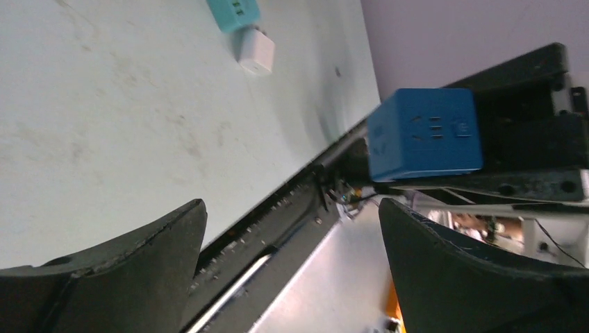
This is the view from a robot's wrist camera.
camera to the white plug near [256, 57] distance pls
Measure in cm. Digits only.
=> 37.6
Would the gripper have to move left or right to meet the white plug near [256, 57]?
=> left
